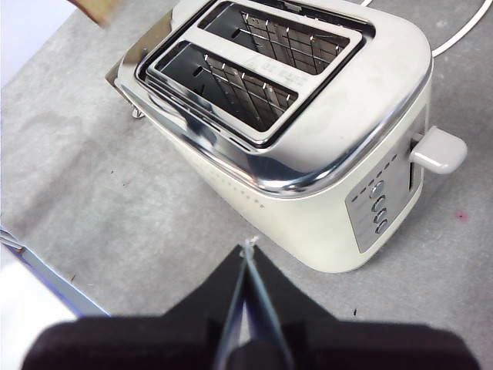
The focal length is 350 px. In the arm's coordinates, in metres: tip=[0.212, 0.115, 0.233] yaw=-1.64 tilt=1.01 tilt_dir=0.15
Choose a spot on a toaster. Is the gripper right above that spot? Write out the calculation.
Toaster: at (293, 102)
Where the gripper would land: (332, 349)
Offset right in the image ~ 0.015 m, ignoring height (the point only appears left of the landing spot because of the viewpoint)
Offset up in the image ~ 0.123 m
Image right, in the arm's axes = (cos(yaw), sin(yaw)) = (cos(-1.64), sin(-1.64)) = (-0.069, -0.998)
Image up, in the arm's axes = (-sin(yaw), cos(yaw)) = (0.998, -0.069)
Move = offset right * image right + offset up * image up = 0.015 * (-0.069, -0.998) + 0.123 * (0.998, -0.069) = (0.122, -0.023) m
Target = tip + move = (0.212, 0.115) + (0.122, -0.023) = (0.334, 0.092) m
Distance to move = sqrt(0.122**2 + (-0.023)**2) = 0.124 m
Lined up (within 0.02 m)? 0.124 >= 0.02, so no
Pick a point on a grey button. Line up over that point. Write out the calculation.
Grey button: at (379, 204)
Where the gripper would land: (332, 349)
Offset right in the image ~ 0.059 m
Offset up in the image ~ 0.077 m
Image right, in the arm's axes = (cos(yaw), sin(yaw)) = (cos(-1.64), sin(-1.64)) = (-0.069, -0.998)
Image up, in the arm's axes = (-sin(yaw), cos(yaw)) = (0.998, -0.069)
Move = offset right * image right + offset up * image up = 0.059 * (-0.069, -0.998) + 0.077 * (0.998, -0.069) = (0.073, -0.064) m
Target = tip + move = (0.212, 0.115) + (0.073, -0.064) = (0.285, 0.051) m
Distance to move = sqrt(0.073**2 + (-0.064)**2) = 0.097 m
Lined up already (within 0.02 m)? 0.097 >= 0.02, so no
